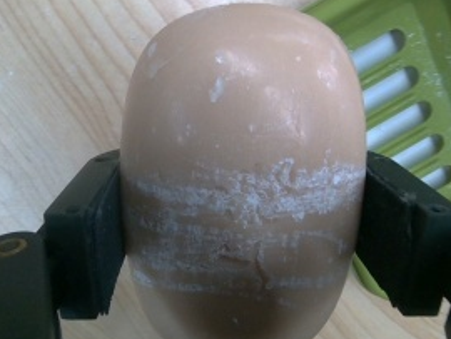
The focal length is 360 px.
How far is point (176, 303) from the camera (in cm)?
8.5
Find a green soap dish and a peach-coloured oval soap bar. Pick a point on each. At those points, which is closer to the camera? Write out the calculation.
Green soap dish: pixel (421, 19), depth ~ 15.3 cm
Peach-coloured oval soap bar: pixel (243, 141), depth ~ 7.2 cm
Compare the depths: 7.2 < 15.3
Closer to the camera: peach-coloured oval soap bar
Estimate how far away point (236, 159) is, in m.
0.07
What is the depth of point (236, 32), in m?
0.07
